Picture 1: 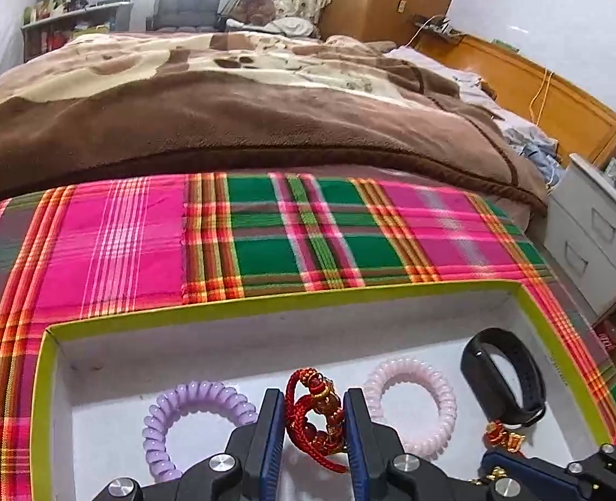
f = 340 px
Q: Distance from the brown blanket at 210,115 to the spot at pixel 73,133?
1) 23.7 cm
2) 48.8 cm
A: 1)
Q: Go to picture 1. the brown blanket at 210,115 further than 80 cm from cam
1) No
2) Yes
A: 1)
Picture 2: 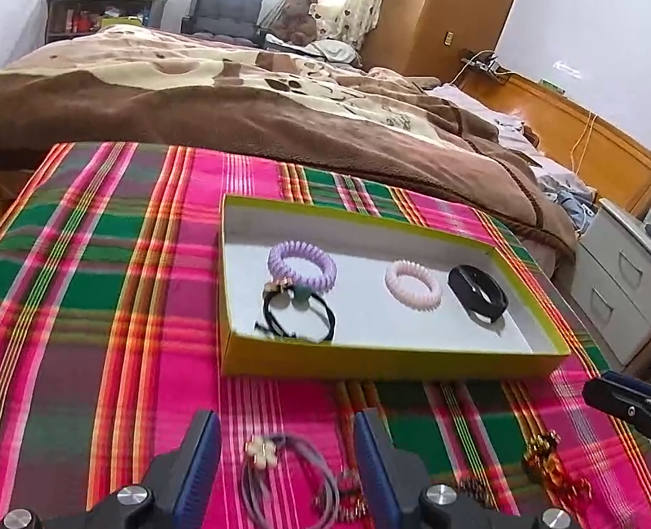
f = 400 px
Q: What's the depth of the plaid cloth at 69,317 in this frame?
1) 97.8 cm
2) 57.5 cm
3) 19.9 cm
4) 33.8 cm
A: 3)
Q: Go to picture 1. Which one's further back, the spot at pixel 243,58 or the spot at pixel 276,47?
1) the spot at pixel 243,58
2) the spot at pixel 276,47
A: 2)
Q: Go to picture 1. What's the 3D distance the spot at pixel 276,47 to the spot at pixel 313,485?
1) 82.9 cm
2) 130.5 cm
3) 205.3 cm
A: 2)
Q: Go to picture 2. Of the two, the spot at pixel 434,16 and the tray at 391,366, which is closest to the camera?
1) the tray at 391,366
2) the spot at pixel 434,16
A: 1)
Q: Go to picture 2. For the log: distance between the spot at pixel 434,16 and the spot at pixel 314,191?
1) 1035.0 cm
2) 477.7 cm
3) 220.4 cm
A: 3)
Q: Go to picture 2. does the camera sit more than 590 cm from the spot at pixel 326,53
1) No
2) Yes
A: 1)
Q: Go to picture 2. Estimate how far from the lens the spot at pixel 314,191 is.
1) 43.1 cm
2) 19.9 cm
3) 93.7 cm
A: 1)
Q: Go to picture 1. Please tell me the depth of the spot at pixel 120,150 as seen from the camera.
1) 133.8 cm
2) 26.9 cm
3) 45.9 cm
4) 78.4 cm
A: 3)
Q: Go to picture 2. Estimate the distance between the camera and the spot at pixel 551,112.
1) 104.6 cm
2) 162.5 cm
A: 2)
